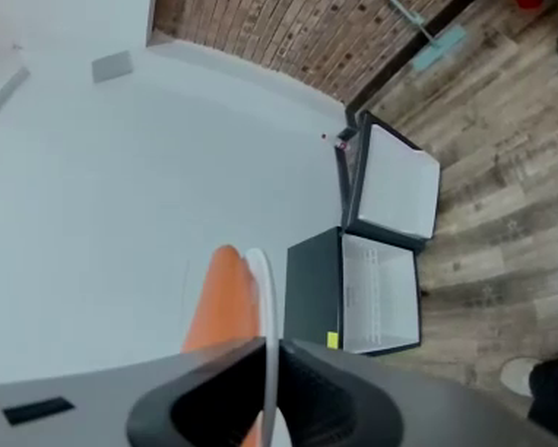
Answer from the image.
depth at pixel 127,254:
27.9 inches
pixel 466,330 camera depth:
23.8 inches
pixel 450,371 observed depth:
23.6 inches
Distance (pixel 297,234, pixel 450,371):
34.1 inches
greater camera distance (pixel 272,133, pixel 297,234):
pixel 272,133
